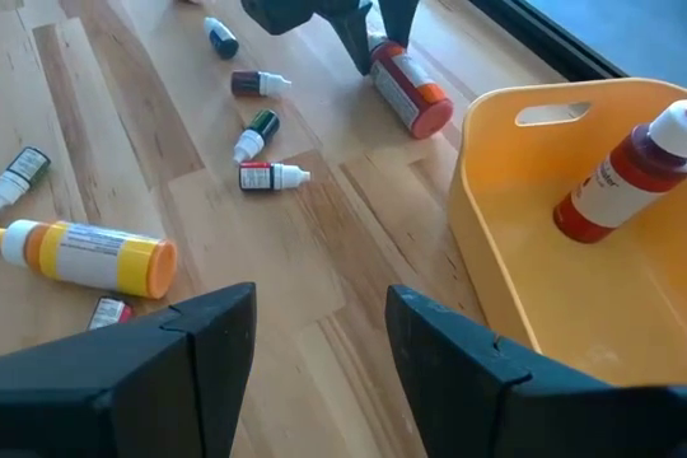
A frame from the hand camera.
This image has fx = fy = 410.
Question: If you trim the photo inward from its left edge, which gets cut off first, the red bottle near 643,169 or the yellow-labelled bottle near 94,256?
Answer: The yellow-labelled bottle.

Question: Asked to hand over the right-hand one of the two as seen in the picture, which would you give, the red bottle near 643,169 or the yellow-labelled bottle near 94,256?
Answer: The red bottle.

